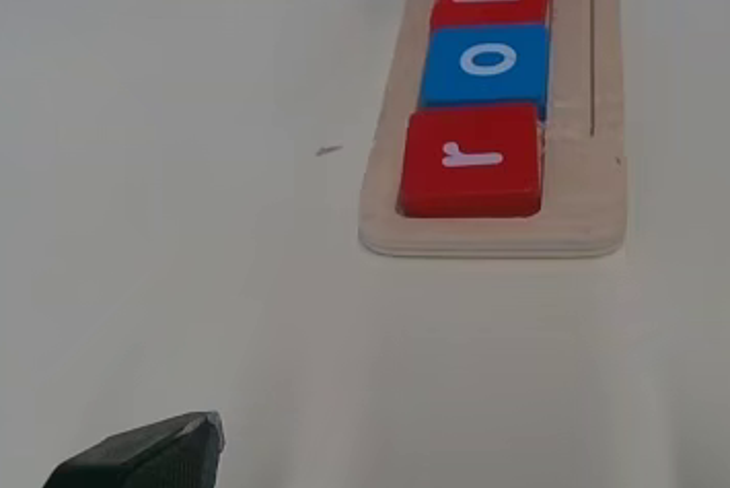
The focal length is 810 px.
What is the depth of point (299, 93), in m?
0.245
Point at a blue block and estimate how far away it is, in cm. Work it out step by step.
Location: (478, 64)
Opposite edges: (426, 63), (547, 72)
Apparent span = sqrt((547 - 426)^2 + (72 - 63)^2) = 121 px
Real span ≈ 3.4 cm
Distance = focal length * real span / apparent span = 810 * 3.4 / 121 = 22.8 cm
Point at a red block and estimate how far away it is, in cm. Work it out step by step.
Location: (467, 157)
Opposite edges: (404, 160), (539, 160)
Apparent span = 539 - 404 = 135 px
Real span ≈ 3.4 cm
Distance = focal length * real span / apparent span = 810 * 3.4 / 135 = 20.4 cm
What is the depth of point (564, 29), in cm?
24.0
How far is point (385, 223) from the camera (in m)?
0.207
